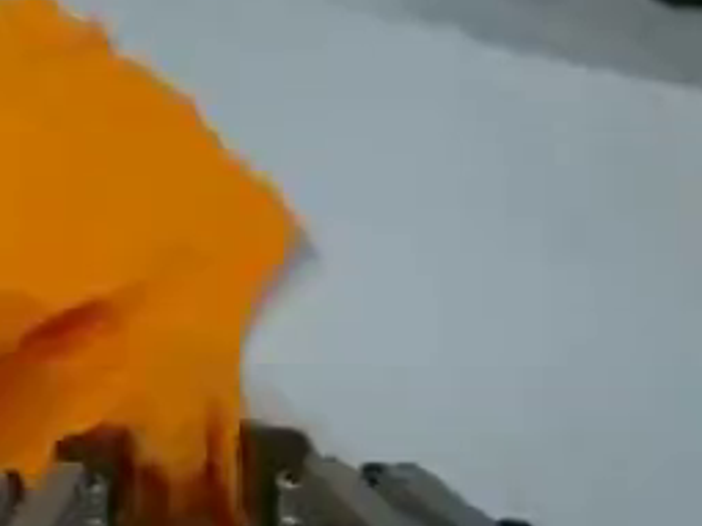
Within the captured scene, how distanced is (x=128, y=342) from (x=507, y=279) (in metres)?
0.172

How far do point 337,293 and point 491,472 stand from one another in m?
0.093

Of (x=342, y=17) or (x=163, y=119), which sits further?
(x=342, y=17)

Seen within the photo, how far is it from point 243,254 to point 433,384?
8.7 cm

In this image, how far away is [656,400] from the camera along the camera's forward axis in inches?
14.03

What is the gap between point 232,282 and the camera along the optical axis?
1.115 ft

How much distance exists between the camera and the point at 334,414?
0.303m

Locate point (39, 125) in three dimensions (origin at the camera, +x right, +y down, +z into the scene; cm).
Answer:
(-14.2, -6.3, 40.0)

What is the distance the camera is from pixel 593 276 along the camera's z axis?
1.374 ft

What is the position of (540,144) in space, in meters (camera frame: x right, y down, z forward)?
(0.098, -0.064, 0.521)

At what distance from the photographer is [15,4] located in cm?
48.9

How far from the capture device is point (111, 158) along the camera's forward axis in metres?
0.392

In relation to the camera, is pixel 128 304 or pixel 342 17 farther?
pixel 342 17

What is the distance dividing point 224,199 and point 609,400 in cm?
16.6

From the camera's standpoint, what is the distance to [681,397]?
1.186 ft

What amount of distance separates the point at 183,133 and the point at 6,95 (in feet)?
0.288

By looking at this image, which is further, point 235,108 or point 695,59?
point 695,59

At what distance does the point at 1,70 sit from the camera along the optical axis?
0.432 metres

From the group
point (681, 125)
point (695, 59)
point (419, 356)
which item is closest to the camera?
point (419, 356)

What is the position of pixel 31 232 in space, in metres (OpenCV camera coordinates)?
(-0.122, -0.012, 0.334)

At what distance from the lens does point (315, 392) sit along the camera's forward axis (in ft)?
1.016

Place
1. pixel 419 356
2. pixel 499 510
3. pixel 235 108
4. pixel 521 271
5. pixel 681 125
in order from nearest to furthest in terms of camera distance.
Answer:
pixel 499 510 → pixel 419 356 → pixel 521 271 → pixel 235 108 → pixel 681 125

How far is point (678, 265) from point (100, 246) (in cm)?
26.3
